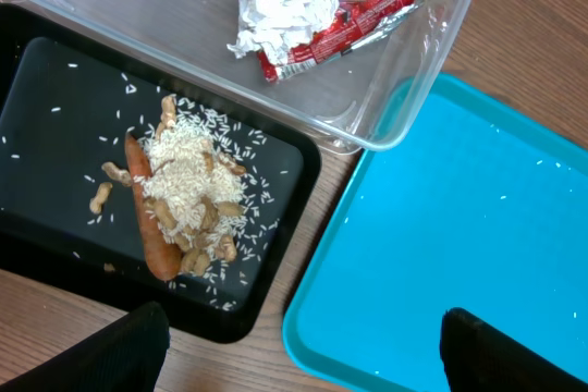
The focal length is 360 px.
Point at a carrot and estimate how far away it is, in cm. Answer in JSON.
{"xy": [163, 254], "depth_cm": 29.2}
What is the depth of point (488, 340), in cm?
7.4
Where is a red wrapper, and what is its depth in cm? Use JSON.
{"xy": [359, 16], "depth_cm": 28.4}
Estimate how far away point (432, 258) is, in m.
0.346
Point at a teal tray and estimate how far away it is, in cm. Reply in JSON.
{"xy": [490, 223], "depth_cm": 34.8}
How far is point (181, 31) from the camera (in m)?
0.296
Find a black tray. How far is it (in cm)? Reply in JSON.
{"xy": [17, 81], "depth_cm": 28.8}
